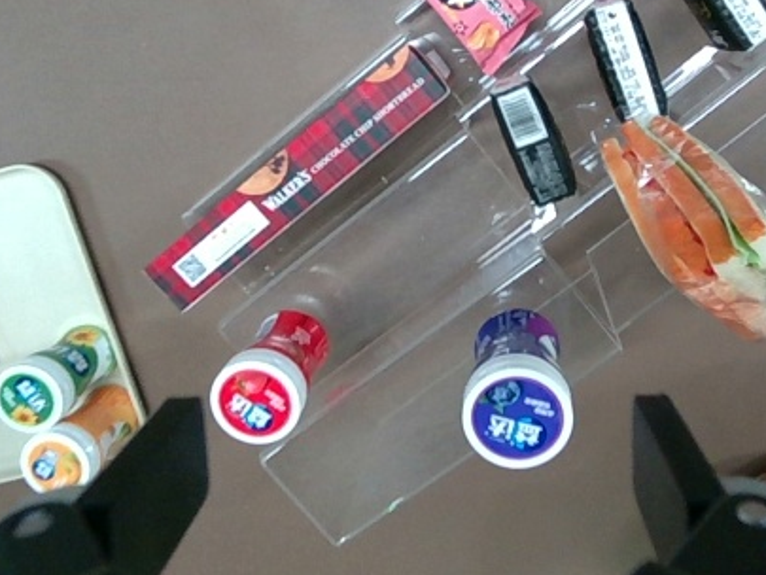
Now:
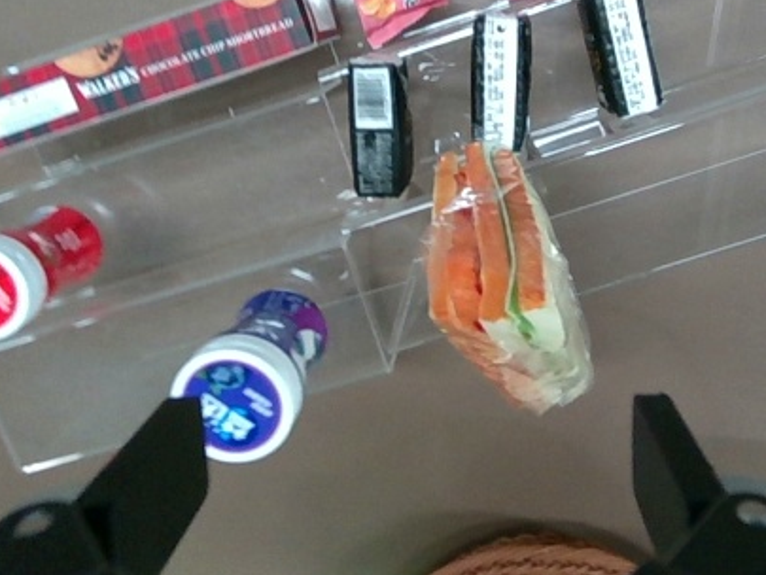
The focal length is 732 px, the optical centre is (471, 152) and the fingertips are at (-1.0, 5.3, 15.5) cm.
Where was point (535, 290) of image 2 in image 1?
[753, 221]
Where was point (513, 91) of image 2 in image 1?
[642, 65]
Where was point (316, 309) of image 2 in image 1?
[539, 316]
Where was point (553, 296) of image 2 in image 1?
out of view
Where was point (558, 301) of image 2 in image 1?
out of view
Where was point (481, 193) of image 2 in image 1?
[657, 161]
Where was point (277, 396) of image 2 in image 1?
[553, 395]
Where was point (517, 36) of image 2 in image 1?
[629, 16]
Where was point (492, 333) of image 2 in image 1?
[724, 274]
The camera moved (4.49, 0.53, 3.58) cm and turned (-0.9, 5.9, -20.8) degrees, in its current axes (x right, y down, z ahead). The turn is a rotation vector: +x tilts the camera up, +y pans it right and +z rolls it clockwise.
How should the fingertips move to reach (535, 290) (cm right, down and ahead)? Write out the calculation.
Same point in image 1: (753, 221)
Lens distortion: small
Corrected for the turn = (753, 221) rotated by (0.9, -5.9, 20.8) degrees = (632, 287)
Parallax in x = 632 - 535 = 97 px
Pixels from centre = 632 - 471 = 161 px
Depth = (focal length * move right - pixels from centre * move ahead) / parallax = (732 * 4.49 - 161 * 3.58) / 97 = (3286.68 - 576.38) / 97 = 2710.3 / 97 = 27.9 cm
Right of the camera = (x - centre x) * depth / focal length = (535 - 471) * 27.9 / 732 = 2.4 cm
Down from the camera = (y - centre y) * depth / focal length = (290 - 152) * 27.9 / 732 = 5.3 cm
Offset = (right, down, depth) - fingertips = (2.4, 5.3, 27.9) - (-1.0, 5.3, 15.5) = (3.4, 0.0, 12.4) cm
Is that point where the fingertips would close? no
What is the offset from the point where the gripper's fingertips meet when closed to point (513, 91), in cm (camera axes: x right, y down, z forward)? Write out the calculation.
Same point in image 1: (642, 65)
Lens distortion: small
Corrected for the turn = (642, 65) rotated by (0.9, -5.9, 20.8) degrees = (587, 107)
Parallax in x = 587 - 513 = 74 px
Pixels from centre = 587 - 471 = 116 px
Depth = (focal length * move right - pixels from centre * move ahead) / parallax = (732 * 4.49 - 116 * 3.58) / 74 = (3286.68 - 415.28) / 74 = 2871.4 / 74 = 38.8 cm
Right of the camera = (x - centre x) * depth / focal length = (513 - 471) * 38.8 / 732 = 2.2 cm
Down from the camera = (y - centre y) * depth / focal length = (91 - 152) * 38.8 / 732 = -3.2 cm
Offset = (right, down, depth) - fingertips = (2.2, -3.2, 38.8) - (-1.0, 5.3, 15.5) = (3.2, -8.5, 23.3) cm
Is that point where the fingertips would close? no
